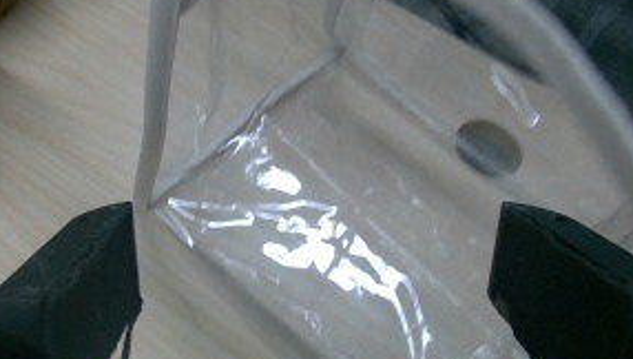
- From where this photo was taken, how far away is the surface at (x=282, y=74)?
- Around 14.4 in.
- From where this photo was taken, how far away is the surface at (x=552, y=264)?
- Around 3.3 in.
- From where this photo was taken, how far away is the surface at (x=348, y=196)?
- Around 12.7 in.
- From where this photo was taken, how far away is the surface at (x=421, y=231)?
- Around 12.5 in.
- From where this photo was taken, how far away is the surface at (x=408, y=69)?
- Around 15.3 in.
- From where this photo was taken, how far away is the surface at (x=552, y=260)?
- Around 3.3 in.
